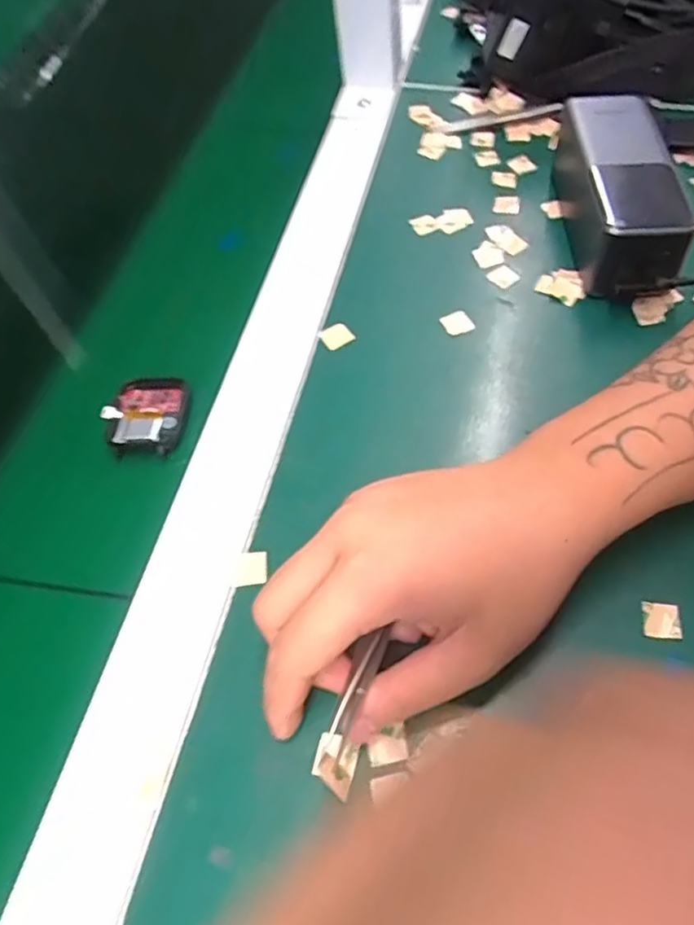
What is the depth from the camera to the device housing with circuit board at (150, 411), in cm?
33.4
